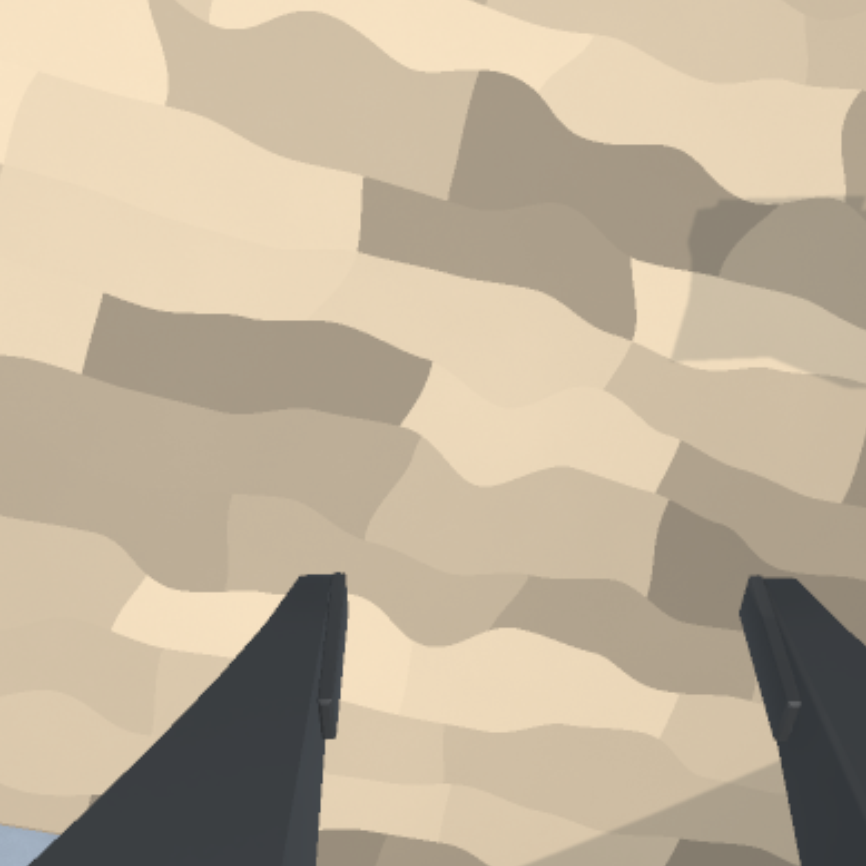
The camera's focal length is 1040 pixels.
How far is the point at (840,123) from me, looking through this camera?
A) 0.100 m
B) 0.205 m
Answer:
B
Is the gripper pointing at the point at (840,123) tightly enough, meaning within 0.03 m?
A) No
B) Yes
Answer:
A
